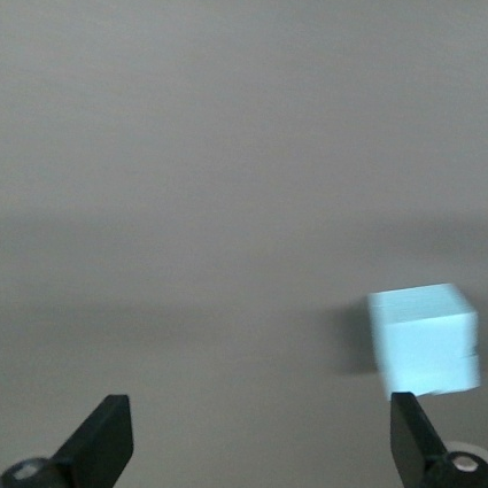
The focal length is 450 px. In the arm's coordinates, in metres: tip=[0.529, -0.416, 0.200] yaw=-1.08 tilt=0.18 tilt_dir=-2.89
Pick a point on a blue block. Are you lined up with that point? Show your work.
Blue block: at (423, 326)
Going straight down, the gripper lands at: (288, 264)
Gap right in the picture ≈ 0.094 m
Gap up in the picture ≈ -0.025 m
Picture right, in the arm's axes = (cos(yaw), sin(yaw)) = (cos(-1.08), sin(-1.08)) = (0.471, -0.882)
Picture up, in the arm's axes = (-sin(yaw), cos(yaw)) = (0.882, 0.471)
Move = gap right × picture right + gap up × picture up = 0.094 × (0.471, -0.882) + (-0.025) × (0.882, 0.471) = (0.022, -0.095) m
Goal = tip + move = (0.529, -0.416) + (0.022, -0.095) = (0.551, -0.511) m
Length of the move = √(0.022² + (-0.095)²) = 0.098 m
Lined up (within 0.02 m)? 0.098 ≥ 0.02, so no
